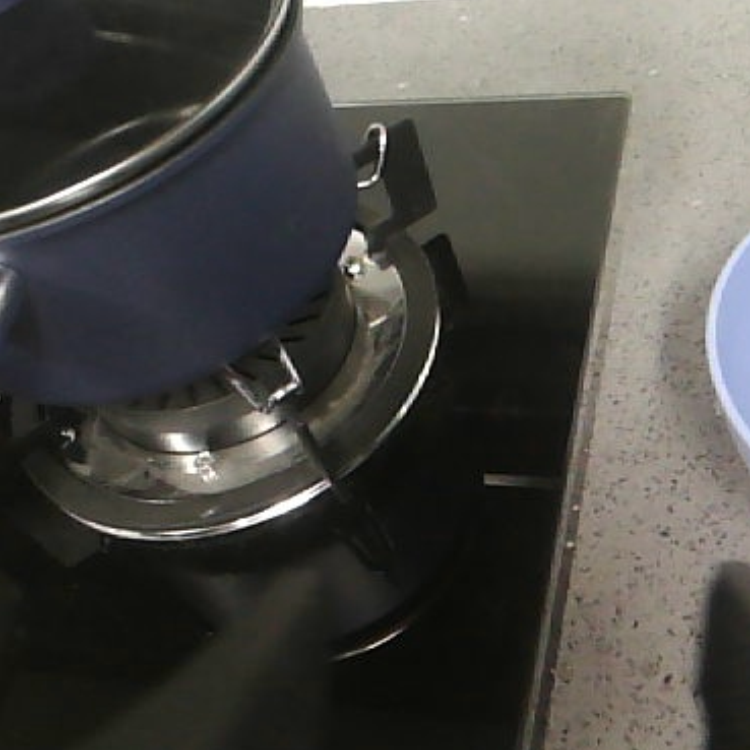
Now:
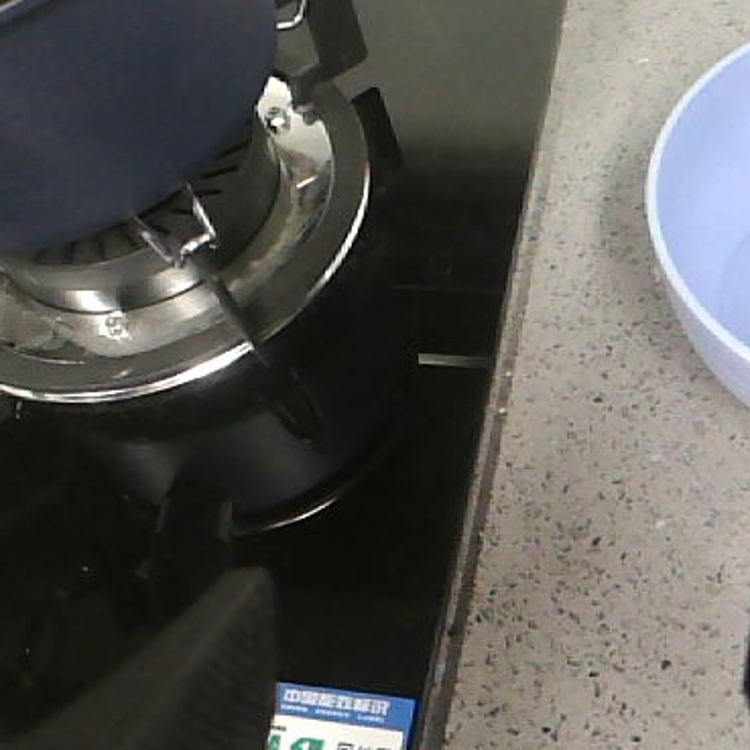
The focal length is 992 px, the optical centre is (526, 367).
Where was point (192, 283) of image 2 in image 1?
[274, 424]
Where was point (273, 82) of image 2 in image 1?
[352, 235]
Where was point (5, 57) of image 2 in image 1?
[120, 233]
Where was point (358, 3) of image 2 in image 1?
[428, 156]
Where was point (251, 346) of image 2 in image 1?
[329, 483]
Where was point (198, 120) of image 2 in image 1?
[286, 278]
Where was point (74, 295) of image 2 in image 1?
[165, 437]
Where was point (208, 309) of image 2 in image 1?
[289, 448]
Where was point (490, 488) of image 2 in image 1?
[561, 624]
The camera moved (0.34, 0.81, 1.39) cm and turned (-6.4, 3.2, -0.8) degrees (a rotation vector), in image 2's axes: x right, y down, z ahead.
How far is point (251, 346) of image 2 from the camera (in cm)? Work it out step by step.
In image 1: (329, 483)
Lens distortion: small
Corrected for the turn = (329, 483) rotated by (6.4, -3.2, 0.8) degrees = (271, 369)
Parallax in y = 369 − 346 = 23 px
Pixels from centre = 369 − 367 = 2 px
Depth = (focal length × move down − pixels from centre × move ahead) / parallax = (992 × 0.81 − 2 × 1.39) / 23 = (803.52 − 2.78) / 23 = 800.74 / 23 = 34.8 cm
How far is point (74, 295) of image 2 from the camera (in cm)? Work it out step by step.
In image 1: (165, 437)
Lens distortion: small
Corrected for the turn = (165, 437) rotated by (6.4, -3.2, 0.8) degrees = (101, 321)
Parallax in x = 101 − 74 = 27 px
Pixels from centre = 101 − 526 = -425 px
Depth = (focal length × move right − pixels from centre × move ahead) / parallax = (992 × 0.34 − (-425) × 1.39) / 27 = (337.28 − (-590.75)) / 27 = 928.03 / 27 = 34.4 cm
